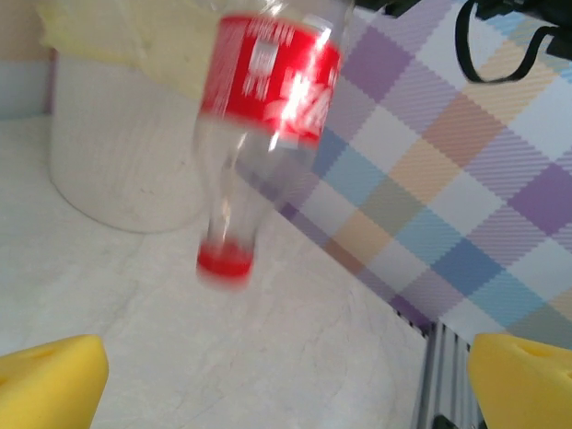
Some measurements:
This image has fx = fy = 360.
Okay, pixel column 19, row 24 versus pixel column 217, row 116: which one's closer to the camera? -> Looks like pixel column 217, row 116.
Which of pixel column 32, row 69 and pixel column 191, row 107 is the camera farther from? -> The farther one is pixel column 32, row 69.
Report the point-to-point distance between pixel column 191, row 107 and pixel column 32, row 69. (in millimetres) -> Looks like 311 millimeters.
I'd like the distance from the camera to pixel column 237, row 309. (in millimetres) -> Depth: 477 millimeters.
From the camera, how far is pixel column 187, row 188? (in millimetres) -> Around 448 millimeters.
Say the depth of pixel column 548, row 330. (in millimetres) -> 633 millimeters, roughly.
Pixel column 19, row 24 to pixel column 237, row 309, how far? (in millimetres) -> Roughly 453 millimeters in a straight line.
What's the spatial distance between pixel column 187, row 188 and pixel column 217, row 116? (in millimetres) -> I'd say 295 millimeters.
